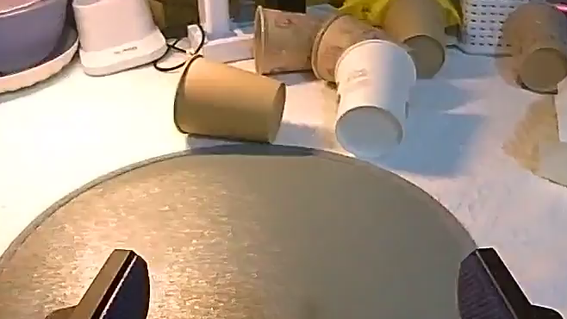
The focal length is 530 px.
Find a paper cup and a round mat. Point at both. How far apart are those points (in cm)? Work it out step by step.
Paper cup: at (229, 100), depth ≈ 40.7 cm
Round mat: at (225, 284), depth ≈ 29.0 cm
Difference in the image plane ≈ 10.8 cm
Depth difference = 40.7 - 29.0 = 11.7 cm
Distance = sqrt(difference in the image plane^2 + depth difference^2) = sqrt(10.8^2 + 11.7^2) = 15.9 cm
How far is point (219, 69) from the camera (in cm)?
41.7
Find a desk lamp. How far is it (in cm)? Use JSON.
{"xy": [113, 34], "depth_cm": 56.3}
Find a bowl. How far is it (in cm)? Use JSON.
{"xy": [9, 25], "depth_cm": 49.1}
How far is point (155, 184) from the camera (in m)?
0.372
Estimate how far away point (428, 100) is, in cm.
48.1
